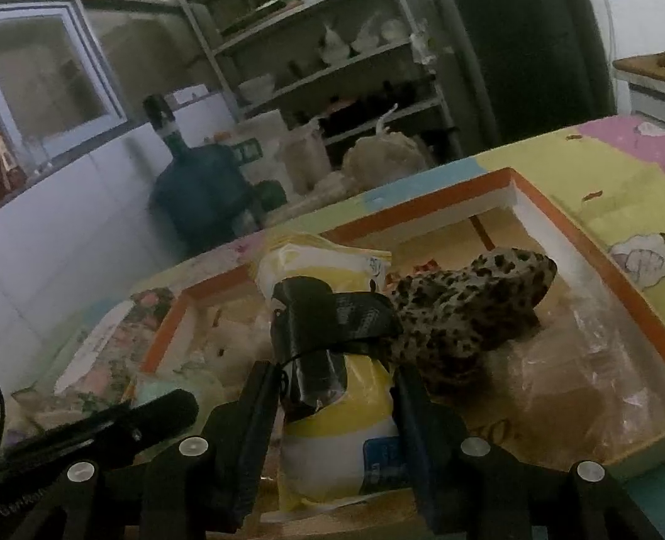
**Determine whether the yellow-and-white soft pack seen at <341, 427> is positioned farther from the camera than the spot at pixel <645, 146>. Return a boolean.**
False

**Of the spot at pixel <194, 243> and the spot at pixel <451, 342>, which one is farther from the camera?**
The spot at pixel <194, 243>.

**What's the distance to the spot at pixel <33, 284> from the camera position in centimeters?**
58.8 centimeters.

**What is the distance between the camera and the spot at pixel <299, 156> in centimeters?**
139.8 centimeters.

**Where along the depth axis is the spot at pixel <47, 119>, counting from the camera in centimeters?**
80.2 centimeters.

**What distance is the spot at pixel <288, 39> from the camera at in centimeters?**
181.5 centimeters.

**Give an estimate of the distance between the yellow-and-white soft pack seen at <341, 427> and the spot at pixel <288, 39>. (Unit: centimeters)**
215.7 centimeters.

